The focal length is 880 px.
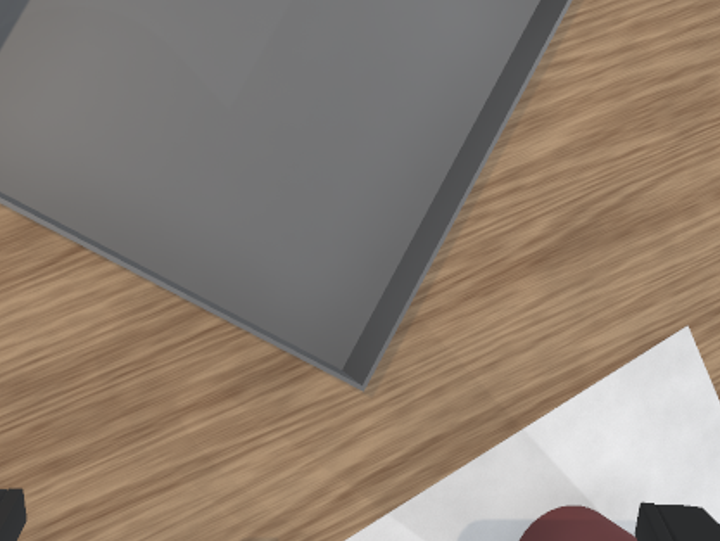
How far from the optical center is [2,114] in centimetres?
40.2

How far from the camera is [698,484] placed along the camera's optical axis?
53.6cm

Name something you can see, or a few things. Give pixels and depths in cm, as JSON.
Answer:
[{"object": "tray", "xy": [252, 71], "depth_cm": 43.3}]

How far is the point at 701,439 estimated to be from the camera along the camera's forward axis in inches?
20.99

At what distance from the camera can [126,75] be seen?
416 mm

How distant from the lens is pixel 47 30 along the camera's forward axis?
404 mm

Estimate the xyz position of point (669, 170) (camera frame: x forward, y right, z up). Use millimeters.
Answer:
(510, 179, 58)

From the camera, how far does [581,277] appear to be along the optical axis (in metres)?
0.500

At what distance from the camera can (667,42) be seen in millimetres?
501

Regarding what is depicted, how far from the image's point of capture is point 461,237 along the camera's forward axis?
47.7 cm

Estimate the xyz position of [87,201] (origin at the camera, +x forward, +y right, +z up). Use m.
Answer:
(0.417, -0.130, 0.033)

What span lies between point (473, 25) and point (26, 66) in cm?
22.6
